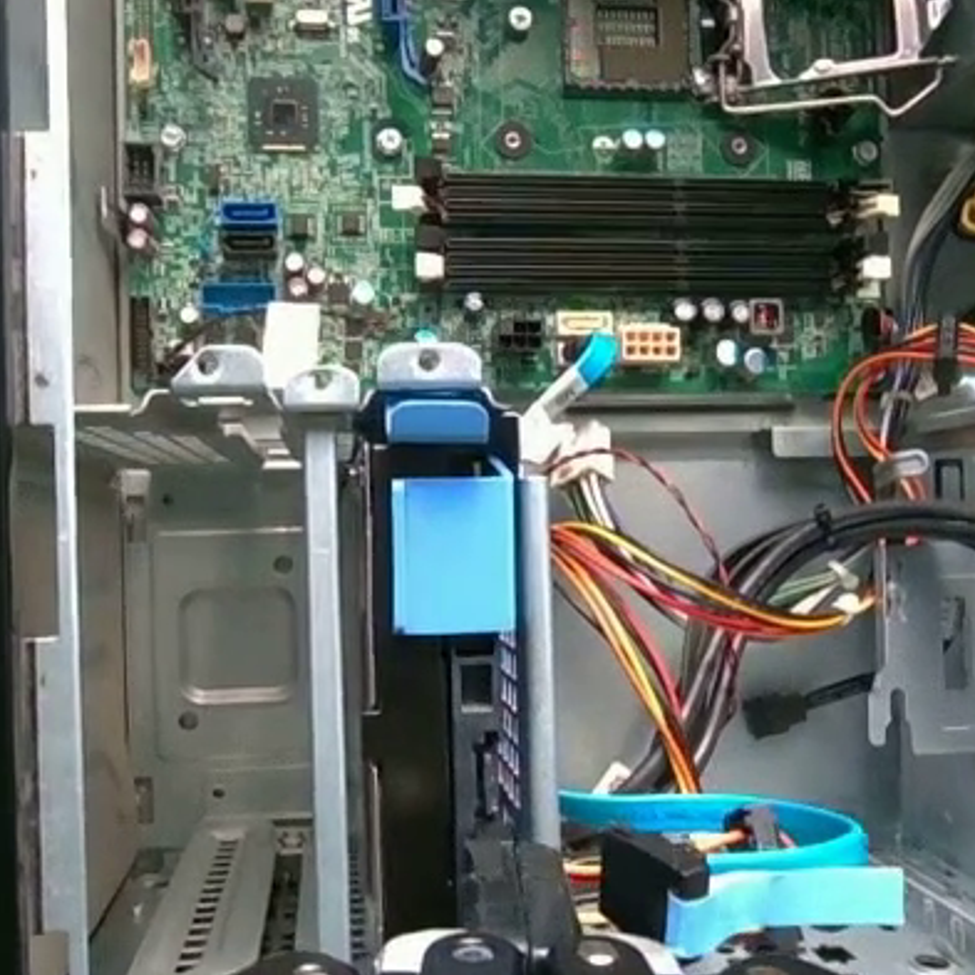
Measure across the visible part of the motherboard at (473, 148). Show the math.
True span ≈ 23.9 cm
Opposite edges: (122, 148), (879, 148)
Span in pixels = 879 − 122 = 757 px
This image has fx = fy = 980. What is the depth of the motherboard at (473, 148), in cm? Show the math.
Depth = focal length × true span / span in pixels = 980 × 23.9 / 757 = 30.9 cm
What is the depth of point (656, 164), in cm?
31.2
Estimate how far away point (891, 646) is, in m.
0.28
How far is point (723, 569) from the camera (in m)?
0.26
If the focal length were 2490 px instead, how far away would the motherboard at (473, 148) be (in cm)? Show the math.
Depth = focal length × true span / span in pixels = 2490 × 23.9 / 757 = 78.6 cm
